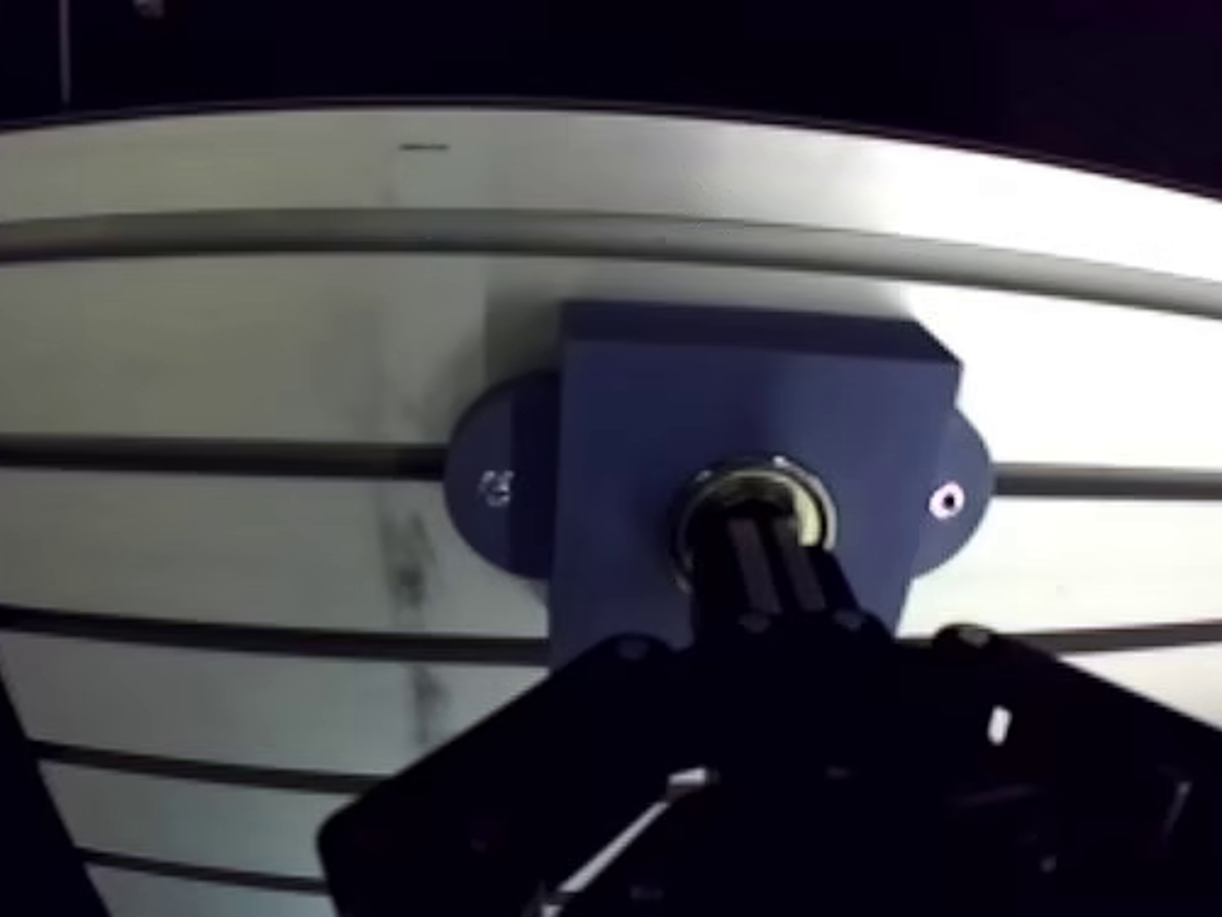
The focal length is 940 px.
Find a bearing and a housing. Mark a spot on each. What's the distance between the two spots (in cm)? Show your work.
Bearing: pixel (796, 486), depth ~ 17.2 cm
Housing: pixel (650, 401), depth ~ 16.6 cm
Offset in the image plane ~ 3.2 cm
Depth offset = 17.2 - 16.6 = 0.6 cm
Distance = sqrt(offset in the image plane**2 + depth offset**2) = sqrt(3.2**2 + 0.6**2) = 3.3 cm
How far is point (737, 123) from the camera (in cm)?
16.7
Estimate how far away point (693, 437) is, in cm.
17.0
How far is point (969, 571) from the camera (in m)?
0.217
